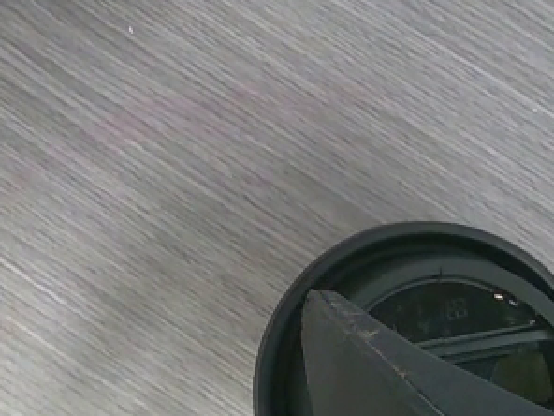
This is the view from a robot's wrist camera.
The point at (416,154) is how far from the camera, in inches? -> 11.7 inches
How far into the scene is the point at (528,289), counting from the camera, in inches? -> 7.4 inches
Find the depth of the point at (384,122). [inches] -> 11.7 inches
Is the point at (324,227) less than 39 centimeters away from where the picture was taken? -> yes
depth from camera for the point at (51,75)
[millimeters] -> 283 millimeters
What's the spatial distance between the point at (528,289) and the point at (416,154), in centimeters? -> 11.8 centimeters
